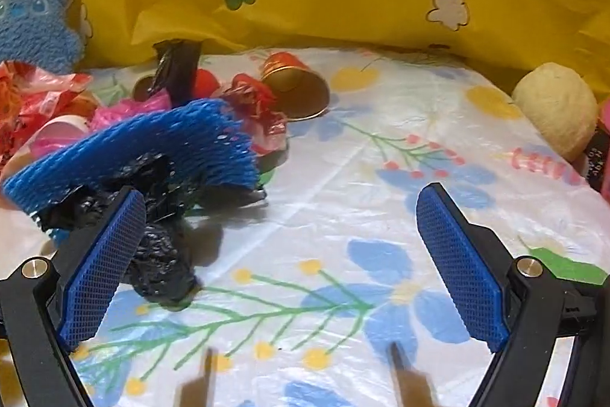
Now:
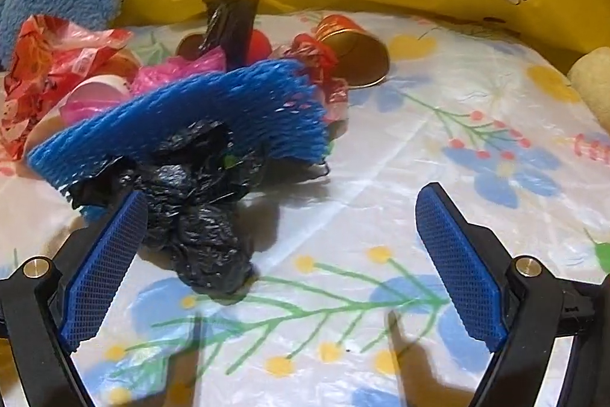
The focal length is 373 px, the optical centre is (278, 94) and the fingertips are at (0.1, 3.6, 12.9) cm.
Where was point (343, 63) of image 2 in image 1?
[284, 97]
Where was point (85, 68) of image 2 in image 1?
[51, 109]
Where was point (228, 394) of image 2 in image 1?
[176, 386]
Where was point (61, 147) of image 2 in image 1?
[31, 177]
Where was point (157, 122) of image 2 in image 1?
[110, 156]
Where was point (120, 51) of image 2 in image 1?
[81, 94]
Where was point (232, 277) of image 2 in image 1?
[175, 285]
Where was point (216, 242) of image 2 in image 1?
[159, 253]
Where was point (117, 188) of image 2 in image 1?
[79, 212]
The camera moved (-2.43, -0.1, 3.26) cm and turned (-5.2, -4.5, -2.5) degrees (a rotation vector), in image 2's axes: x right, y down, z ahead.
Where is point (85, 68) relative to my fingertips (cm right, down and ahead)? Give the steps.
In image 1: (51, 109)
Lens distortion: too large to triangulate
Depth by eye ~ 23.7 cm
Right of the camera ~ -13.5 cm
Down from the camera ~ -1.8 cm
Offset = (right, down, depth) - fingertips = (-13.5, -1.8, 23.7) - (0.1, 3.6, 12.9) = (-13.6, -5.4, 10.8) cm
Between the fingers? no
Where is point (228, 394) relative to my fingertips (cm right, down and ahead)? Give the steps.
In image 1: (176, 386)
Lens distortion: noticeable, but triangulation still works here
Without the rotation = (176, 386) rotated by (5.2, 4.5, 2.5) degrees = (201, 327)
Shift in y = 327 - 394 = -67 px
Pixels from centre = 327 - 94 = 233 px
Depth = (focal length * move down - pixels from centre * move ahead) / shift = (373 * (-0.1) - 233 * 3.26) / (-67) = (-37.3 - 759.58) / (-67) = -796.88 / (-67) = 11.9 cm
Right of the camera ~ -2.1 cm
Down from the camera ~ 12.7 cm
Offset = (right, down, depth) - fingertips = (-2.1, 12.7, 11.9) - (0.1, 3.6, 12.9) = (-2.2, 9.1, -1.0) cm
Between the fingers? no
